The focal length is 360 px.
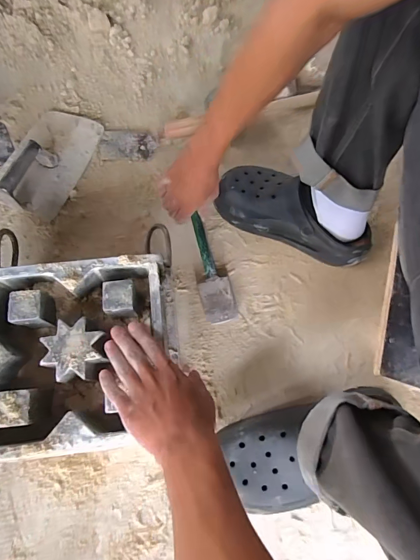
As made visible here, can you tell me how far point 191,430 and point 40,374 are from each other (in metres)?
0.255

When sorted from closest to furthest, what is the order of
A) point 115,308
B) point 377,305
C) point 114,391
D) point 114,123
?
point 114,391 < point 115,308 < point 377,305 < point 114,123

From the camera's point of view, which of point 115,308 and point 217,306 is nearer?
point 115,308

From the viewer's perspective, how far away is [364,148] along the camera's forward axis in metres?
0.473

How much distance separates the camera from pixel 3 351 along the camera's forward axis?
1.406 feet

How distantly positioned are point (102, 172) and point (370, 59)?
18.46 inches

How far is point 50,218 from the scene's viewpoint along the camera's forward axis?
0.622 meters

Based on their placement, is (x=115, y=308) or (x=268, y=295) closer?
(x=115, y=308)

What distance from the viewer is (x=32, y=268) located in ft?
1.509

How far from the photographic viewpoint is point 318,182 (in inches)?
19.62

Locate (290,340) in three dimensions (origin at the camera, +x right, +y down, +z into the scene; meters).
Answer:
(0.127, 0.094, 0.580)

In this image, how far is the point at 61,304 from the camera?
50.3 cm

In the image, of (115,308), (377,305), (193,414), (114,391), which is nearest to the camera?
(193,414)

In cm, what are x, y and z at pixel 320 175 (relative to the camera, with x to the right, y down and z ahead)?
(15.2, -14.7, 49.1)

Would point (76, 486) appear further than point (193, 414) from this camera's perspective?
Yes

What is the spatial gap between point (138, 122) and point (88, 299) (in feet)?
1.350

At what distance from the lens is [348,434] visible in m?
0.338

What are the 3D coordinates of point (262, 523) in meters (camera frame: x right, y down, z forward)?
(0.069, 0.322, 0.502)

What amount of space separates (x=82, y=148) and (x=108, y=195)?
113 mm

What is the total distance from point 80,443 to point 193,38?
2.811ft

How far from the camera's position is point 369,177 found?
1.618 feet

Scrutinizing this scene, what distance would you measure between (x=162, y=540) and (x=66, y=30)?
0.986 meters

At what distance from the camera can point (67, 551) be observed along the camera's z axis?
487mm
